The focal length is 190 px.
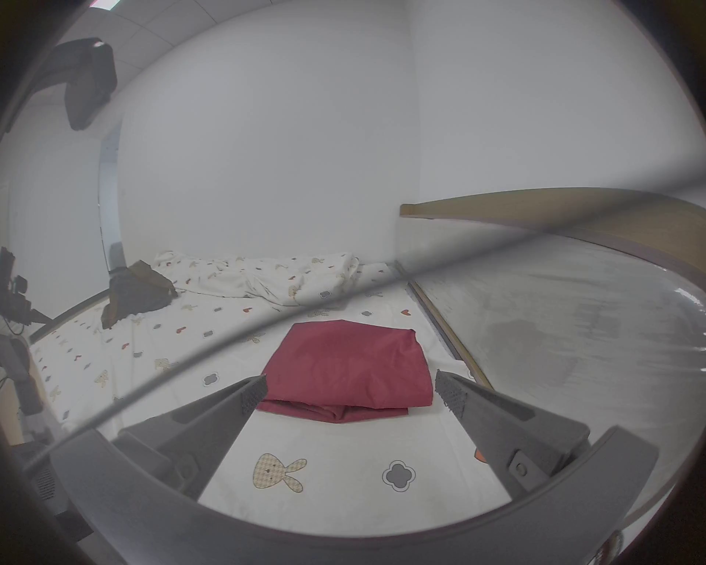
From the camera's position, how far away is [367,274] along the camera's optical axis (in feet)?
3.63

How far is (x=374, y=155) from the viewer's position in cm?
113.2

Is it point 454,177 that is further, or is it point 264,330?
point 454,177

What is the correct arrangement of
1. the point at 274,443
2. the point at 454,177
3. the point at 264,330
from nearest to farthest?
the point at 274,443 → the point at 264,330 → the point at 454,177

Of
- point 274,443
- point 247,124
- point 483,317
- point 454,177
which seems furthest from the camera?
point 247,124

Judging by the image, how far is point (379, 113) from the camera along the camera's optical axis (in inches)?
40.34

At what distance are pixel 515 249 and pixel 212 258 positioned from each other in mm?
1792

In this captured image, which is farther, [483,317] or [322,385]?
[483,317]

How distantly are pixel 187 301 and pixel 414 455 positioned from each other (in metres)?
1.08

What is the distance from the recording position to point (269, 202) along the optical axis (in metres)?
1.22

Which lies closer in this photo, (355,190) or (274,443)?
(274,443)

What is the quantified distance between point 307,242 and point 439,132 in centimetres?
107.1

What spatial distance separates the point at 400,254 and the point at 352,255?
12.08 inches

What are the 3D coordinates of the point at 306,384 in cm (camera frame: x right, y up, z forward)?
(-8.5, -18.6, 32.1)

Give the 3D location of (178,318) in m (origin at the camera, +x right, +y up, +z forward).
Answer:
(-0.716, -0.146, 0.608)

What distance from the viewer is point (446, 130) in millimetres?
734

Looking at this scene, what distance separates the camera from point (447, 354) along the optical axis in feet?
1.50

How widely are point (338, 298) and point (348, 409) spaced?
1.515 ft

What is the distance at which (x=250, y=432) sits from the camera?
10.19 inches

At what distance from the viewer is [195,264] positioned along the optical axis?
1122 mm

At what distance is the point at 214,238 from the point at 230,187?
422mm

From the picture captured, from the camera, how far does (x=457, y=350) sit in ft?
1.48

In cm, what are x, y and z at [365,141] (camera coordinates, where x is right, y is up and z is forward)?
(8.7, 94.1, 109.8)
